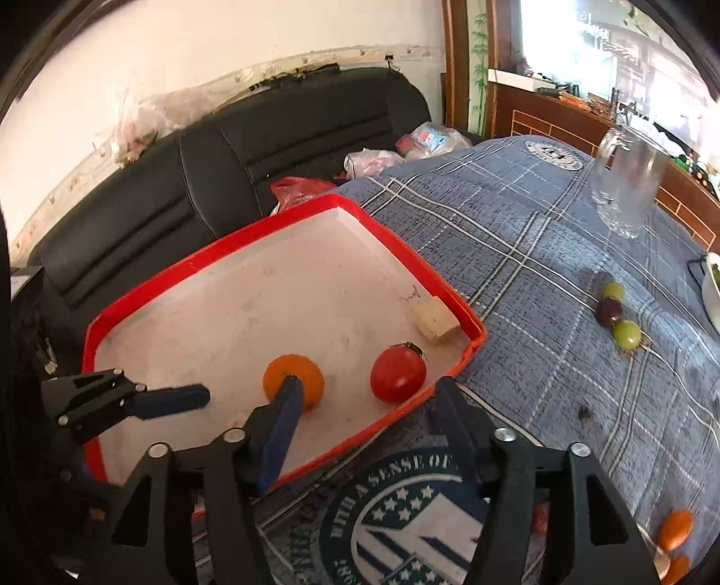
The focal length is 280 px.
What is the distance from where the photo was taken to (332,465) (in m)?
0.14

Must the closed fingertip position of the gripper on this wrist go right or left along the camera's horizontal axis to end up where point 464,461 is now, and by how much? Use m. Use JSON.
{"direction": "right", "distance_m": 0.029}

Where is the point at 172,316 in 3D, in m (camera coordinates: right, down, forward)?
(-0.177, 0.006, 0.205)

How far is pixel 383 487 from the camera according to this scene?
0.13m

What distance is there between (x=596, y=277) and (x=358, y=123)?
38.66 inches

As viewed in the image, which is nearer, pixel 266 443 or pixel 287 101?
pixel 266 443

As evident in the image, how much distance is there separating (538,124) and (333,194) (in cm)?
107.2

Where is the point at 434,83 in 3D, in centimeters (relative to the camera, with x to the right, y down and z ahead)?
(37.4, -127.2, 113.6)

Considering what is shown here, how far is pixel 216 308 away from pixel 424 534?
224 millimetres

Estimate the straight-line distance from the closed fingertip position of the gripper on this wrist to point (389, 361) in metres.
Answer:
0.03

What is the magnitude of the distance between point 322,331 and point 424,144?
875 mm

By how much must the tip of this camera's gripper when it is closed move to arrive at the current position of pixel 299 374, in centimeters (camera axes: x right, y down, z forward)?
(-3.8, -0.1, 1.5)

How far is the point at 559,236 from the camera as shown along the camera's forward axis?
217mm

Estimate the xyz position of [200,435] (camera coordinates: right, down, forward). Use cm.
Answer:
(-11.1, 8.4, 14.5)

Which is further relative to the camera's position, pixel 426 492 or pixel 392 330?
pixel 392 330

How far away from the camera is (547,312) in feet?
0.63

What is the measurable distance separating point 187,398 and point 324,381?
9.0 centimetres

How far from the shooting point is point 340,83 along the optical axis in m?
0.77

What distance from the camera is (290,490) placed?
0.13 metres

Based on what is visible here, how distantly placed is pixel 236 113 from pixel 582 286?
984 mm

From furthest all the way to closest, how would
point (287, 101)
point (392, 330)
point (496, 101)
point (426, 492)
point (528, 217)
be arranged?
point (496, 101)
point (287, 101)
point (528, 217)
point (392, 330)
point (426, 492)

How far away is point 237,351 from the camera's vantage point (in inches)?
7.25

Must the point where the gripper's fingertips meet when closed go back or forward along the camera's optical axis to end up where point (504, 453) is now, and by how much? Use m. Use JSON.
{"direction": "back", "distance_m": 0.064}

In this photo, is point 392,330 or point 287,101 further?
point 287,101

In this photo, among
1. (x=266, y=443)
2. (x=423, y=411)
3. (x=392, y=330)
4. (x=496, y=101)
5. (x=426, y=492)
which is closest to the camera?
(x=266, y=443)

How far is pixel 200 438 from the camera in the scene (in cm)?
14.4

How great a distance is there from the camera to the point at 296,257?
0.24 meters
